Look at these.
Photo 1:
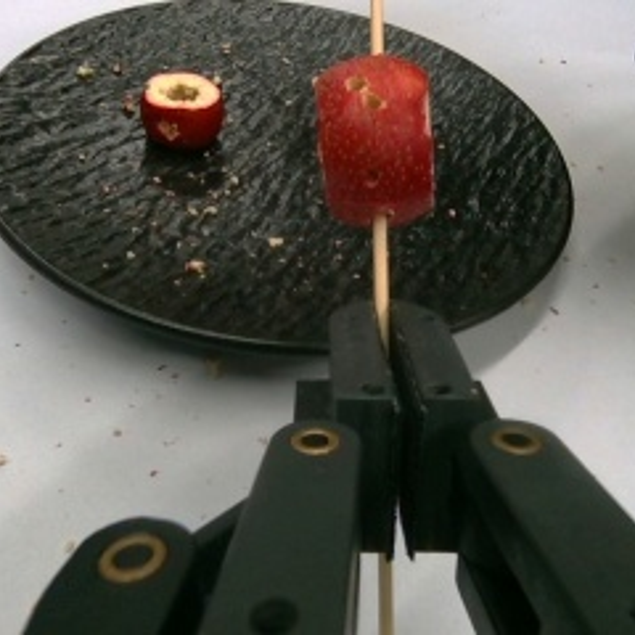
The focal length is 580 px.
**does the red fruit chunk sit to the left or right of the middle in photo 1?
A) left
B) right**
A

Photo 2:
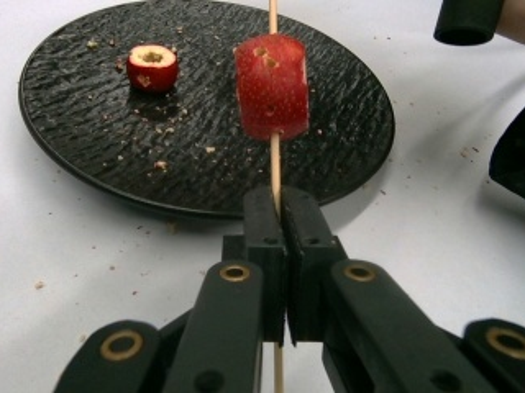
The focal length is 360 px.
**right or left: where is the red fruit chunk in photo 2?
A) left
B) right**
A

